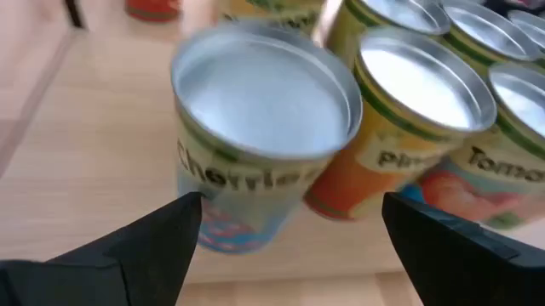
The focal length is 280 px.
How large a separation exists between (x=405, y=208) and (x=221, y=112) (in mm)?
68

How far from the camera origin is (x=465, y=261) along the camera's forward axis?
68 mm

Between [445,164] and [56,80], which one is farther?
[56,80]

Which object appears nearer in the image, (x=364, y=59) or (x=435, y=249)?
(x=435, y=249)

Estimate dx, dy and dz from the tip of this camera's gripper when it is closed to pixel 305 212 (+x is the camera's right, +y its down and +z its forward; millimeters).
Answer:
(12, 19, 68)

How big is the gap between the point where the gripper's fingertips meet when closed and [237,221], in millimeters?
26

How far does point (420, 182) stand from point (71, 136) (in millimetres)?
216

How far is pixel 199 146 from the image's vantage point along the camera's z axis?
0.278 feet

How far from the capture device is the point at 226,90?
91 millimetres

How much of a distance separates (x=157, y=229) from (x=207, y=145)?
27mm

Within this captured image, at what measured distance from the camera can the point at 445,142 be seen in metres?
0.11

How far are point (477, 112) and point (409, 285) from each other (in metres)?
0.15

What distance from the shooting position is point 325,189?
163mm

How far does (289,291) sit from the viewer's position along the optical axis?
19.0cm

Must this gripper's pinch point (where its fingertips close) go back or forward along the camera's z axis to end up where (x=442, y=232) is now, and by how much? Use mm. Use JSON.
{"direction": "back", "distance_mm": 34}

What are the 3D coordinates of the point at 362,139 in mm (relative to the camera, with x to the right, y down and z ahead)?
(42, -7, 126)

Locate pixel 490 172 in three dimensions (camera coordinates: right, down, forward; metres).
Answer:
(0.112, 0.009, 0.139)

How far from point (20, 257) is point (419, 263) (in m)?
0.17

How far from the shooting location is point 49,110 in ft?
0.57

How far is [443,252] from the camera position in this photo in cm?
7.5

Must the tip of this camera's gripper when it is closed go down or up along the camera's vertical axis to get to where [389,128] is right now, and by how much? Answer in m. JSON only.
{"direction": "up", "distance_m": 0.029}

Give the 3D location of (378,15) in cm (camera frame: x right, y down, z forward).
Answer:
(5.9, -7.6, 15.0)

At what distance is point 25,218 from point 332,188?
0.511 ft

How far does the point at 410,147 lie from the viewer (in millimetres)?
117

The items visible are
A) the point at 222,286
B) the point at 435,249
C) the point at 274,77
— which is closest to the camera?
the point at 435,249

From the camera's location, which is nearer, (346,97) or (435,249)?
(435,249)

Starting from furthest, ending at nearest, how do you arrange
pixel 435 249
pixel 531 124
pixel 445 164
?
pixel 445 164
pixel 531 124
pixel 435 249
